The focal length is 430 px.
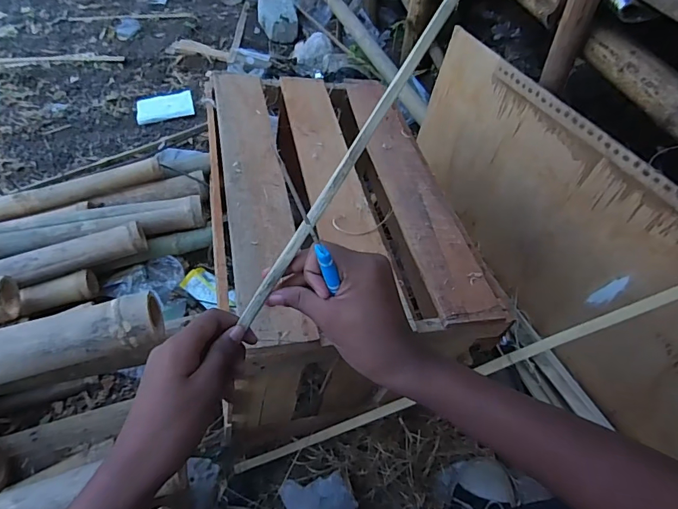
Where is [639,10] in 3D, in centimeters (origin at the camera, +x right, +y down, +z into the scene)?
(44.9, -36.5, 65.4)

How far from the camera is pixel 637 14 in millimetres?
660

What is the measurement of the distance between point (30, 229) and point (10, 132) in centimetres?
61.5

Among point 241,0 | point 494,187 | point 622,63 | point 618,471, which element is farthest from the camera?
point 241,0

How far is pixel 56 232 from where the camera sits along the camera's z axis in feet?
3.059

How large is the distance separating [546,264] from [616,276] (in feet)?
0.412

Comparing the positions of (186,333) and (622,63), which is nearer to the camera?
(186,333)

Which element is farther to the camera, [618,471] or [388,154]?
[388,154]

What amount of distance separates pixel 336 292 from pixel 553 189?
598mm

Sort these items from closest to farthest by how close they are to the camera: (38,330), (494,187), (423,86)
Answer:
(38,330), (494,187), (423,86)

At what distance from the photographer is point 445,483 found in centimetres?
71.4

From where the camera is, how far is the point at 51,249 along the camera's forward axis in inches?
34.64

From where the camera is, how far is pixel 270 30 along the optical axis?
63.95 inches

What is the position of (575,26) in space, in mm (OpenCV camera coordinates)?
(391, -377, 722)

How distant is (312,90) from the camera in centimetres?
83.7

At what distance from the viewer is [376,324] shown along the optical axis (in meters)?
0.319

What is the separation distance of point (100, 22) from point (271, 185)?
64.52 inches

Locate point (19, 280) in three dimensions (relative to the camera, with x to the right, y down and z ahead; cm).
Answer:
(-62.9, 5.2, 84.8)

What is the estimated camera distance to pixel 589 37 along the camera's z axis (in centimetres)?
75.3

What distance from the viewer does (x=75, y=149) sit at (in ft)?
4.207

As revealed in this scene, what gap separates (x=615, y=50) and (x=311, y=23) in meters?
1.232

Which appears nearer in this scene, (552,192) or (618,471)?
(618,471)

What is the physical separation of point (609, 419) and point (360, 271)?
2.193 ft
